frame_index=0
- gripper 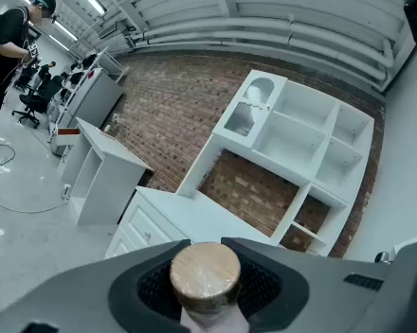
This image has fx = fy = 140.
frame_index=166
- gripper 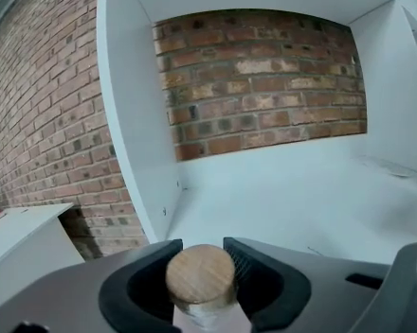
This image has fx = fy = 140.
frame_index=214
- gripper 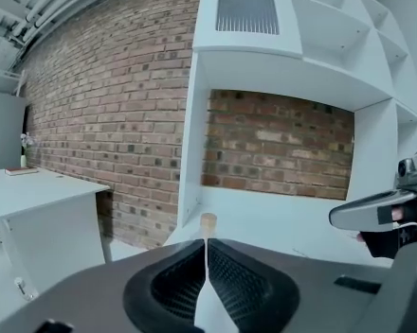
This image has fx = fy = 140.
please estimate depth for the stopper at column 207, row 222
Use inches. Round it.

10 inches.

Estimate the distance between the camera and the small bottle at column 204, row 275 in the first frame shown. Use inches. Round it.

3 inches.

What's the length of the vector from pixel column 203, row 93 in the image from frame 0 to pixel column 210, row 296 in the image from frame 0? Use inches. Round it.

68 inches.

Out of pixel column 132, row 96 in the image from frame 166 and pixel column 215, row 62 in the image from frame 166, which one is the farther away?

Pixel column 215, row 62 in the image from frame 166.

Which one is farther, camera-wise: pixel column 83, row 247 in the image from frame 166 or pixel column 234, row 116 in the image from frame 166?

Pixel column 83, row 247 in the image from frame 166.

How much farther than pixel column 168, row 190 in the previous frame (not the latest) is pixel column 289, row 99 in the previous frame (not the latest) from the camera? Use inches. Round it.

6 inches.

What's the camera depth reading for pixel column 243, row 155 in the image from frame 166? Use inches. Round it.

16 inches.

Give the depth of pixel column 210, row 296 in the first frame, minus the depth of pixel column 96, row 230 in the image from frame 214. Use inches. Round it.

-22 inches.

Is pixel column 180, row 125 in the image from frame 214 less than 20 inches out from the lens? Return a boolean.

False

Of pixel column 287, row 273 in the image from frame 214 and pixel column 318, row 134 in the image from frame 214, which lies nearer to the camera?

Pixel column 287, row 273 in the image from frame 214.

